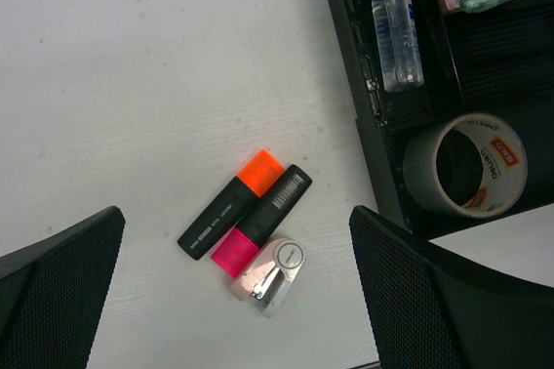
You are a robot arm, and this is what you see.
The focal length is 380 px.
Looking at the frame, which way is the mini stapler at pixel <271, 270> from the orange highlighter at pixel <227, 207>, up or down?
down
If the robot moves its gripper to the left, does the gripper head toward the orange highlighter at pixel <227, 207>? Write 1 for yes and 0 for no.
1
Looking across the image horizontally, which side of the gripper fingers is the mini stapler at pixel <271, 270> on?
right
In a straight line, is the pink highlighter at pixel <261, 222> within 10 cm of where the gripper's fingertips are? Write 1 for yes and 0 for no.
0
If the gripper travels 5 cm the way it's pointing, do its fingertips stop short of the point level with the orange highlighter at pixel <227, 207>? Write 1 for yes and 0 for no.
1
